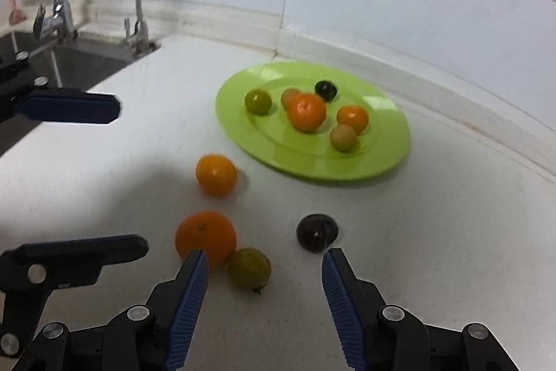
Which way should I slide the picture under the crop box to centre the sink @ (31, 67), left or right?
right

To find the lime green plate @ (387, 142) in a copy of this photo rotated 180 degrees, should you look on the right or left?
left

